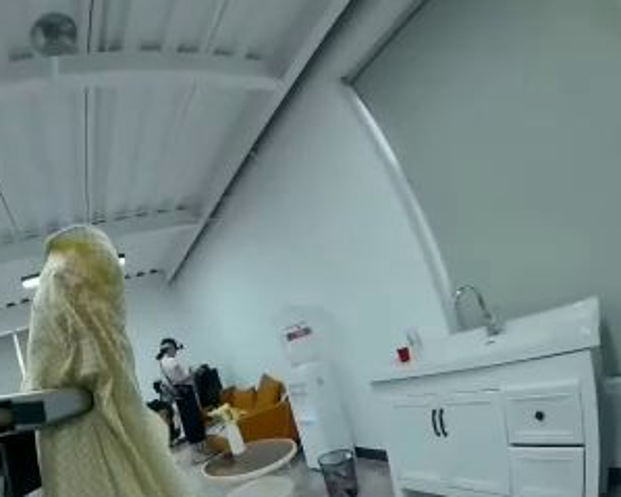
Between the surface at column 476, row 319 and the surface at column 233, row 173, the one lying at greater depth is the surface at column 233, row 173.
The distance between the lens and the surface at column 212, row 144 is 282 centimeters.
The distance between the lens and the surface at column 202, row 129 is 260 centimeters.
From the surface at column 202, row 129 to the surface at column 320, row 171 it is 103 centimeters.
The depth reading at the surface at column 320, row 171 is 245 centimeters.
